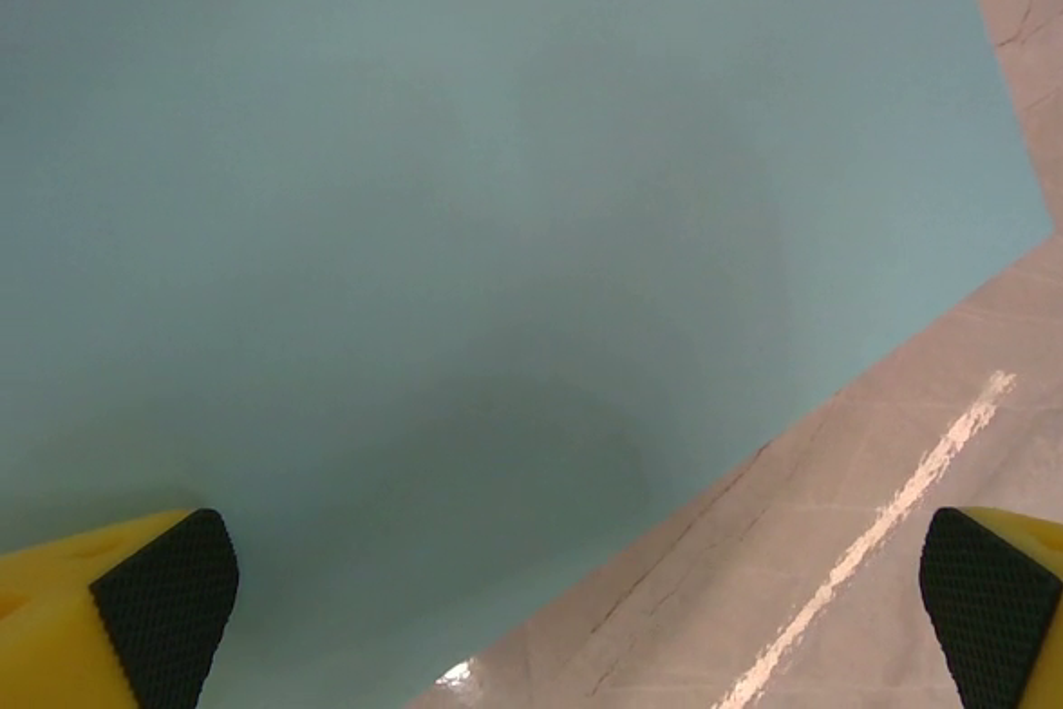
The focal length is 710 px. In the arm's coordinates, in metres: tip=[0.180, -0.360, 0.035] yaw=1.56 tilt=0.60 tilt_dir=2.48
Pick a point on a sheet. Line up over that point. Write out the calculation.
Sheet: pixel (454, 167)
Spot straight below the gripper: (527, 505)
Error right in the picture ~ -0.012 m
Error up in the picture ~ 0.052 m
Picture right, in the arm's axes = (cos(yaw), sin(yaw)) = (cos(1.56), sin(1.56)) = (0.011, 1.000)
Picture up, in the arm's axes = (-sin(yaw), cos(yaw)) = (-1.000, 0.011)
Move = error right * picture right + error up * picture up = -0.012 * (0.011, 1.000) + 0.052 * (-1.000, 0.011) = (-0.052, -0.011) m
Target = tip + move = (0.180, -0.360) + (-0.052, -0.011) = (0.128, -0.371) m
Distance to move = sqrt((-0.052)**2 + (-0.011)**2) = 0.053 m
Already lined up (within 0.02 m)? 0.053 >= 0.02, so no
